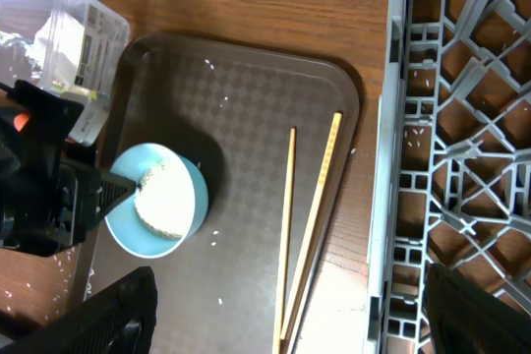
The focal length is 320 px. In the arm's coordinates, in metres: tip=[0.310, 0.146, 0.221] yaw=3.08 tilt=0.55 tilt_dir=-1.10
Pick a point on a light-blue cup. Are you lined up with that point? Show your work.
Light-blue cup: pixel (137, 239)
Spot straight below the gripper: (363, 220)
Gap right in the image ≈ -0.254 m
Gap up in the image ≈ -0.031 m
Image right, in the arm's axes = (cos(yaw), sin(yaw)) = (cos(3.08), sin(3.08)) = (-0.998, 0.062)
Image up, in the arm's axes = (-sin(yaw), cos(yaw)) = (-0.062, -0.998)
Move = gap right · image right + gap up · image up = -0.254 · (-0.998, 0.062) + (-0.031) · (-0.062, -0.998) = (0.255, 0.015) m
Goal = tip + move = (0.310, 0.146) + (0.255, 0.015) = (0.565, 0.161) m
Distance to move = √(0.255² + 0.015²) = 0.255 m
Lined up (within 0.02 m)? 0.255 ≥ 0.02, so no
